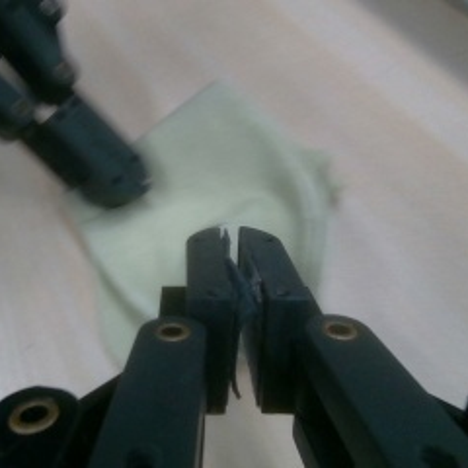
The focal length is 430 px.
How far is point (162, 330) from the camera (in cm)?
6.6
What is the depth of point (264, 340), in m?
0.073
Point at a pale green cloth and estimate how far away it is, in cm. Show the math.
Position in the image: (234, 176)
Edge pixels: (92, 253), (325, 160)
Apparent size = sqrt((325 - 92)^2 + (253 - 160)^2) = 251 px
True size: about 9.8 cm
Depth = focal length * true size / apparent size = 430 * 9.8 / 251 = 16.8 cm
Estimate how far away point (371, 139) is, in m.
0.169
